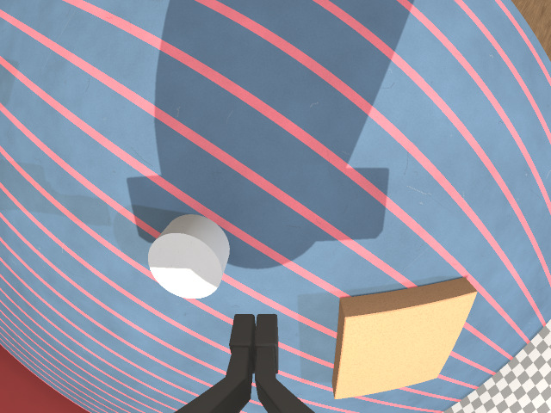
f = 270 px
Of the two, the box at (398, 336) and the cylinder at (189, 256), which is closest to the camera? cylinder
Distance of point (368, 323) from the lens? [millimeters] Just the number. 156
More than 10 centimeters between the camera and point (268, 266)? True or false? True.
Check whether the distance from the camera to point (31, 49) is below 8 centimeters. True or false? False.
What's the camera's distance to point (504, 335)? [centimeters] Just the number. 20.3
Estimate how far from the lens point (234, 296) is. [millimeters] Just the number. 175
